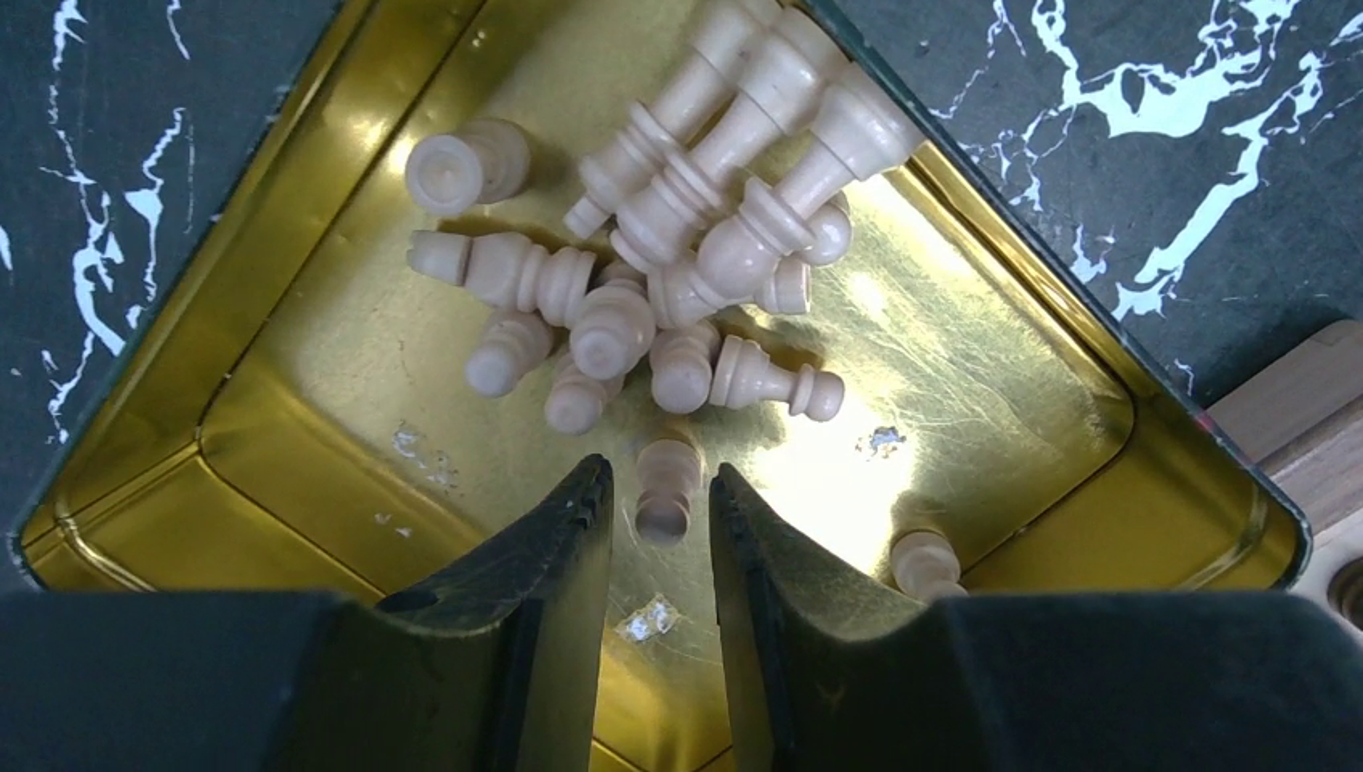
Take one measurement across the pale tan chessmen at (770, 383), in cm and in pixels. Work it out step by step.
True span: about 2.7 cm
Edges: (715, 367), (840, 405)
Span in pixels = sqrt((840 - 715)^2 + (405 - 367)^2) = 131 px
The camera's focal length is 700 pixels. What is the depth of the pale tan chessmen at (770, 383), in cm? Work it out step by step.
Depth = focal length * true span / span in pixels = 700 * 2.7 / 131 = 14.4 cm
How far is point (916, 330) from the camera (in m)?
0.15
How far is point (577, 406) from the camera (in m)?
0.14
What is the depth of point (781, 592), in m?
0.08
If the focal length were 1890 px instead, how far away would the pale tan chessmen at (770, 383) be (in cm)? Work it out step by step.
Depth = focal length * true span / span in pixels = 1890 * 2.7 / 131 = 39.0 cm
